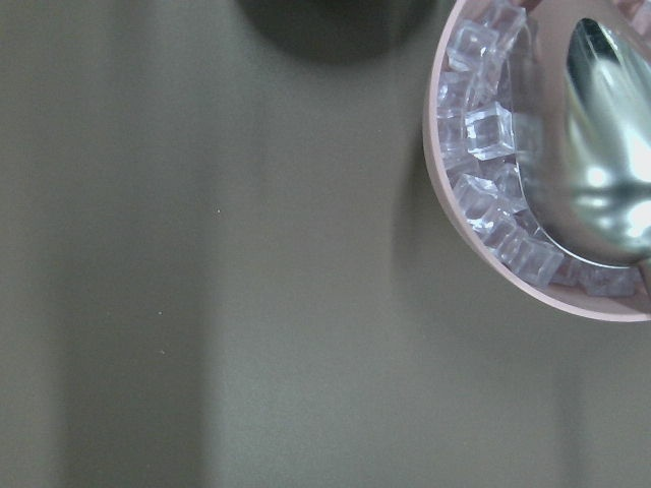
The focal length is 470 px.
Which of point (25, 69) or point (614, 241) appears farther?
point (25, 69)

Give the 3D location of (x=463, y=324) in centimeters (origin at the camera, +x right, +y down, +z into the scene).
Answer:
(9.3, 5.6, 32.0)

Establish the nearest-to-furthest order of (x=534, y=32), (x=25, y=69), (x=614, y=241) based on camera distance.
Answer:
(x=614, y=241) < (x=534, y=32) < (x=25, y=69)

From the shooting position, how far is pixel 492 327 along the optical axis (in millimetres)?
322

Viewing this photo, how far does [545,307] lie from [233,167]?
23.2cm

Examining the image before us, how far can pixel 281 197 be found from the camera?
12.14 inches

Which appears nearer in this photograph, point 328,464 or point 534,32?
point 534,32

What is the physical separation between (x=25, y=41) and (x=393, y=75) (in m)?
0.234

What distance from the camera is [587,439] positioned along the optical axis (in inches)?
12.96

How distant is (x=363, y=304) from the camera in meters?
0.314

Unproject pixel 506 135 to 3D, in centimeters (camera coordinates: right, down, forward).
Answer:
(9.8, -5.8, 25.6)

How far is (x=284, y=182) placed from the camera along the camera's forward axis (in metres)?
0.308

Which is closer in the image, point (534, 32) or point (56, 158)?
point (534, 32)

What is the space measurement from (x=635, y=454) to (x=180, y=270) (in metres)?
0.342

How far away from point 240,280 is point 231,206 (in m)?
0.048

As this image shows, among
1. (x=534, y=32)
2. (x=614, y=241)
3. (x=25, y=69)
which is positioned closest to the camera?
(x=614, y=241)

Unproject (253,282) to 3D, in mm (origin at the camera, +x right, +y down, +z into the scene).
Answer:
(-48, 26, 308)

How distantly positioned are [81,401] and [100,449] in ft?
0.111

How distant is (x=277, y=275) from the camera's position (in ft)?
1.015

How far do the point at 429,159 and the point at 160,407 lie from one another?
229mm

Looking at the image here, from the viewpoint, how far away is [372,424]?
317 mm

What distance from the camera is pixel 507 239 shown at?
0.252 metres

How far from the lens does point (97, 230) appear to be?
30.0 centimetres
